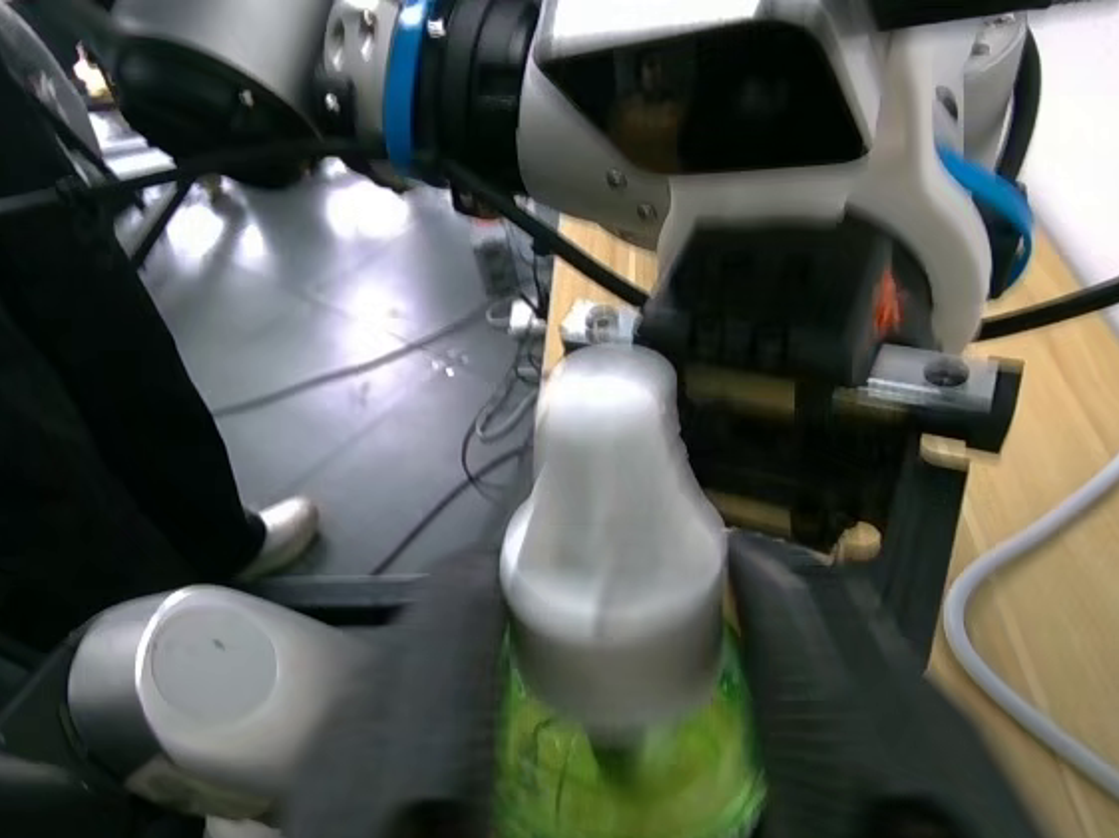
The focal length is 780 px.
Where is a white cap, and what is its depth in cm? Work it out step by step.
Position in the image: (614, 556)
Opposite edges: (507, 536), (726, 544)
Apparent size = sqrt((726 - 507)^2 + (544 - 536)^2) = 219 px
True size: about 2.4 cm
Distance = focal length * true size / apparent size = 780 * 2.4 / 219 = 8.5 cm
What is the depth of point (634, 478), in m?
0.077
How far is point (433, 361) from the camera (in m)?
1.404
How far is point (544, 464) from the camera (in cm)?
8.1
